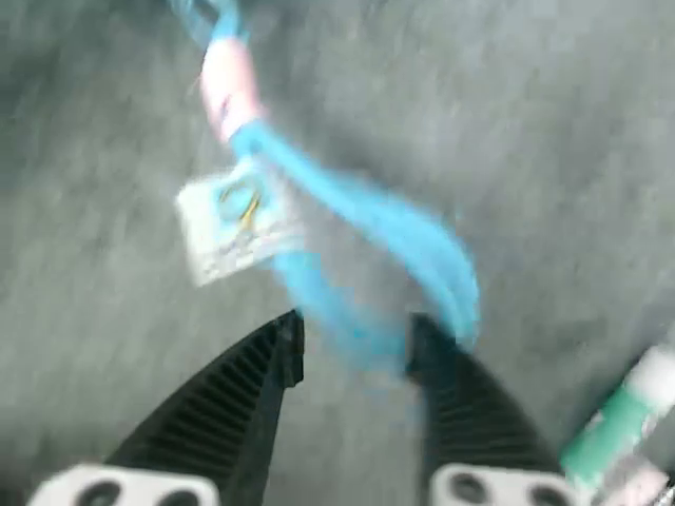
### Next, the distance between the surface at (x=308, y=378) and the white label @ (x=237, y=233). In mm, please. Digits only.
69

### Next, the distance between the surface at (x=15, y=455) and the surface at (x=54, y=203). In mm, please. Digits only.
110

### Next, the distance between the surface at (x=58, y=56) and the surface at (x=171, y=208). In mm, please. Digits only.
64

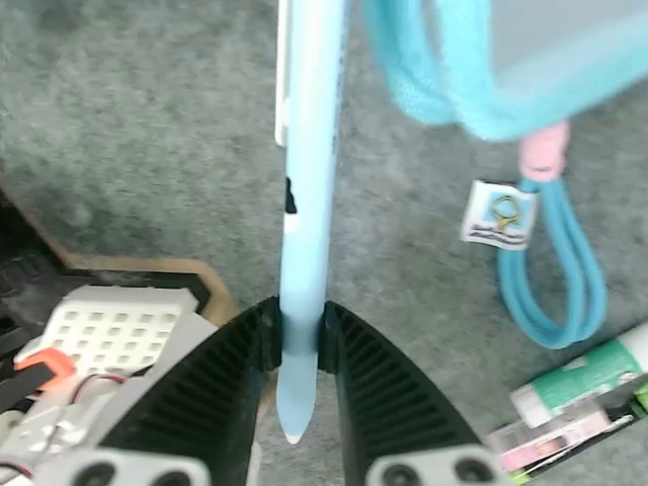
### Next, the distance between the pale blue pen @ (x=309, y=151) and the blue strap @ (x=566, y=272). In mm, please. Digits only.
159

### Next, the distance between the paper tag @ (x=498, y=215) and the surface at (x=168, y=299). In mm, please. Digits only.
150

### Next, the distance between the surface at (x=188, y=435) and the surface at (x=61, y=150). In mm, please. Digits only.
155

